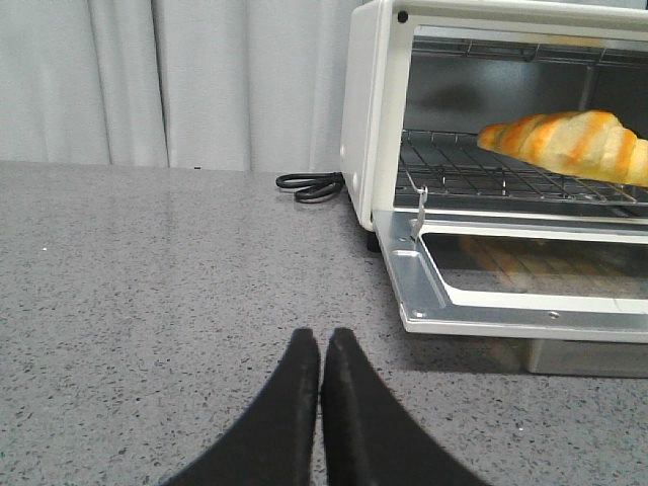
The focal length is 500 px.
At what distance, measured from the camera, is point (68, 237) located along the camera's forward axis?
1.389 ft

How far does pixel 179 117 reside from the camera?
0.629 m

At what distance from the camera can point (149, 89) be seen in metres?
0.612

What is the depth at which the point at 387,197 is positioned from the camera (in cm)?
40.4

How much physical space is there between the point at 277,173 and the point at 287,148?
0.120ft

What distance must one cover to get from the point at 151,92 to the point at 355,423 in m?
0.611

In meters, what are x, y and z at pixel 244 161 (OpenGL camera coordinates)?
(-0.106, 0.081, -0.661)

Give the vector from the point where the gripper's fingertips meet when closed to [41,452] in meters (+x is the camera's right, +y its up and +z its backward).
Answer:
(-0.119, -0.063, -0.095)

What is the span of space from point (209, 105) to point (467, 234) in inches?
15.22

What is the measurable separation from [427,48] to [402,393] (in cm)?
29.4

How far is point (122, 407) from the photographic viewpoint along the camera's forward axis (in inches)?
9.42

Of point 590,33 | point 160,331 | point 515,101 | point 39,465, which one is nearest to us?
point 39,465

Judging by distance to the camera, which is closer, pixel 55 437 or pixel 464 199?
pixel 55 437

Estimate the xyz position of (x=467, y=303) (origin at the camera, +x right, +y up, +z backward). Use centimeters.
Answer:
(8.1, -4.6, -28.4)

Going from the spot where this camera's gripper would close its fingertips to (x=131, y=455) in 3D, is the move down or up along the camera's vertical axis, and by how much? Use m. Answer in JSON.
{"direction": "down", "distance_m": 0.065}

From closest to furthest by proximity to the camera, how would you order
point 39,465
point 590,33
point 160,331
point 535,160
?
point 39,465 < point 160,331 < point 590,33 < point 535,160

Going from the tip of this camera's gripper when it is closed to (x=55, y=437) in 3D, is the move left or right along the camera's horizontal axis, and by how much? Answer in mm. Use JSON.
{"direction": "left", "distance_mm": 117}

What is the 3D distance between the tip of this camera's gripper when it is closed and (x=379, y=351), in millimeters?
186

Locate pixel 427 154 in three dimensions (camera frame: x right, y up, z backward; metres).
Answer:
(0.123, 0.081, -0.593)

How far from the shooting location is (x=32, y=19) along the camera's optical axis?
0.576 meters

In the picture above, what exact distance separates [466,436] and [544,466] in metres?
0.034

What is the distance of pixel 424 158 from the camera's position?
1.919 ft

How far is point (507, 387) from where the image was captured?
0.272m

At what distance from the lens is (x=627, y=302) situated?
30.1 cm

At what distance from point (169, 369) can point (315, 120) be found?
1.436ft

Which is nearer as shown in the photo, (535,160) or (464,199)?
(535,160)
